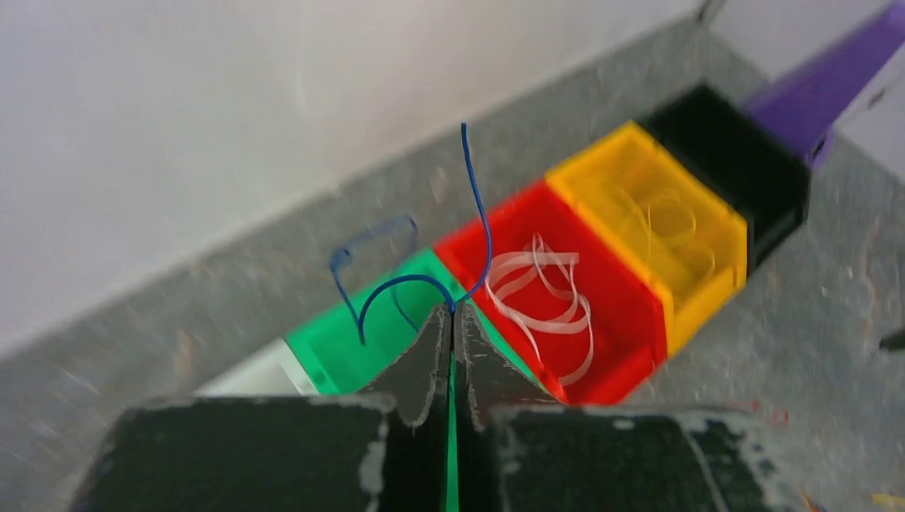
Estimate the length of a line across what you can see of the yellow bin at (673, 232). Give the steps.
Real span ≈ 18.6 cm
Opposite edges: (602, 139), (720, 306)
Span in the image = √((720 - 602)² + (306 - 139)²) = 204 px
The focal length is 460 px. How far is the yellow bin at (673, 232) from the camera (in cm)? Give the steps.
Distance = focal length × real span / span in the image = 460 × 18.6 / 204 = 41.9 cm
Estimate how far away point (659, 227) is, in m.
0.46
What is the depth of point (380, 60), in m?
0.38
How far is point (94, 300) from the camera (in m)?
0.37
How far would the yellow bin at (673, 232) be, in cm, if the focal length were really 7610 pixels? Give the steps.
Distance = focal length × real span / span in the image = 7610 × 18.6 / 204 = 693.9 cm
